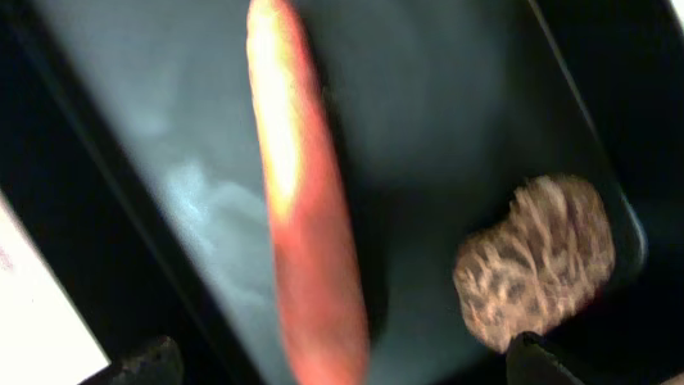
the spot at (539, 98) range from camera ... 15 cm
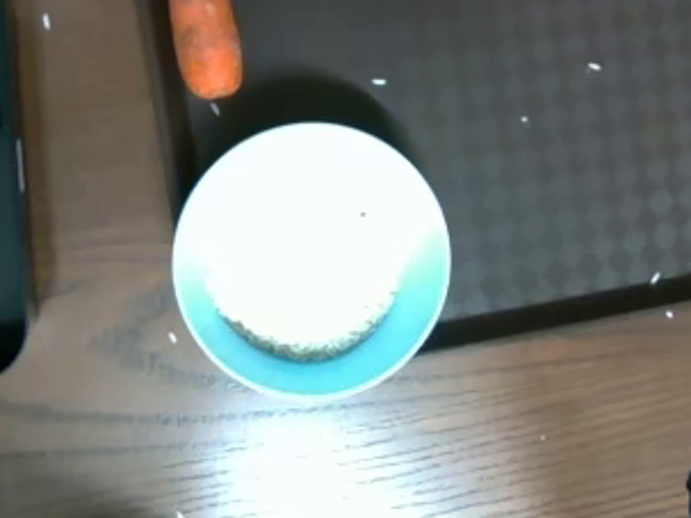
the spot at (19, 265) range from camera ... 34 cm
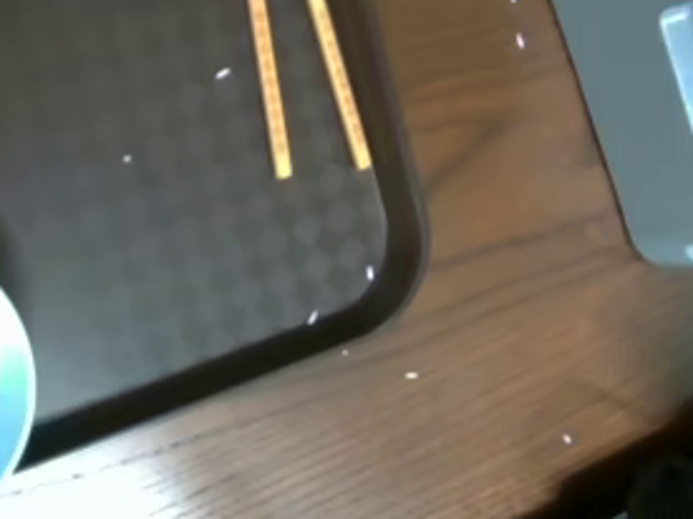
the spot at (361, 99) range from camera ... 37 cm
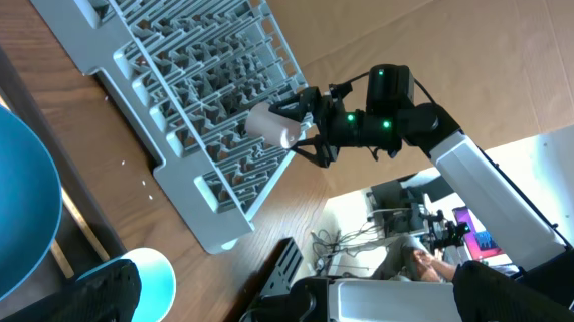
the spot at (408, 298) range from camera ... 42 cm
